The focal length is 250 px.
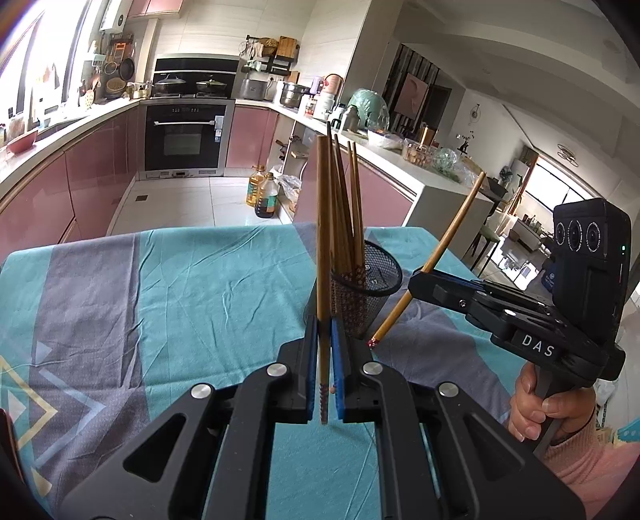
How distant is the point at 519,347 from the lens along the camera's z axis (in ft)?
0.293

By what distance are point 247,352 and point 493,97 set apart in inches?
203.60

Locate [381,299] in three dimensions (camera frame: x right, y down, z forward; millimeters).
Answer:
(55, 38, 225)

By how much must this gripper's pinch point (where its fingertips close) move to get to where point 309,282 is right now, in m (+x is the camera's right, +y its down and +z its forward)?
(-0.017, -0.001, 0.210)

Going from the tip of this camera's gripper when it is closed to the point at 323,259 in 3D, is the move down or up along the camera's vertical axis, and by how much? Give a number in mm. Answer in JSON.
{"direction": "up", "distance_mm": 34}

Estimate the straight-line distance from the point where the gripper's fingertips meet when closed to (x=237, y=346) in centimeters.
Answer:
14.7

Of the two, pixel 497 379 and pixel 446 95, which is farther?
pixel 446 95

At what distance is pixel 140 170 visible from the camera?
173.5cm

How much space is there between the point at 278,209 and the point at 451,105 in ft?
12.879

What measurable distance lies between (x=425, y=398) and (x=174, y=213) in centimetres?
192.5

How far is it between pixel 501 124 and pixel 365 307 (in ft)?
20.282

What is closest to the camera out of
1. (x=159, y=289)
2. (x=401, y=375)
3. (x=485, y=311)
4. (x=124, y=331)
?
(x=401, y=375)

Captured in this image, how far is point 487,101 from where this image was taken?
11.042 ft

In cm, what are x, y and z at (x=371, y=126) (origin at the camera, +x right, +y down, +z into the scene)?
(33.8, -90.8, 150.3)

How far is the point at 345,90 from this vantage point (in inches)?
59.58

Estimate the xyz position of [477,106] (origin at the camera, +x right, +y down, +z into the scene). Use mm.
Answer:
(3031, -2977, 3409)

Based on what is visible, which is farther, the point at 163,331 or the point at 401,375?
the point at 163,331

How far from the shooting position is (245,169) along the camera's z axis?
7.530 feet

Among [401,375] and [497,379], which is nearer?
[401,375]

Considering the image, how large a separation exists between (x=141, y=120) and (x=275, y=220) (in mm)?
1563

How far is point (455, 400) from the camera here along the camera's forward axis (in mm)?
58

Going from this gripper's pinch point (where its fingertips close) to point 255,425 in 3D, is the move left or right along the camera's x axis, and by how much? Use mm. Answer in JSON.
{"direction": "left", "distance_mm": 18}

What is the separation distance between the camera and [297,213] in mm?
1604

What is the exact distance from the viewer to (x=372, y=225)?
3.049ft

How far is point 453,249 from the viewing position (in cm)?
103.9

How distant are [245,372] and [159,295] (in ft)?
0.459

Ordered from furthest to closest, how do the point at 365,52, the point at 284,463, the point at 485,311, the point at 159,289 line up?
the point at 365,52 > the point at 159,289 > the point at 284,463 > the point at 485,311
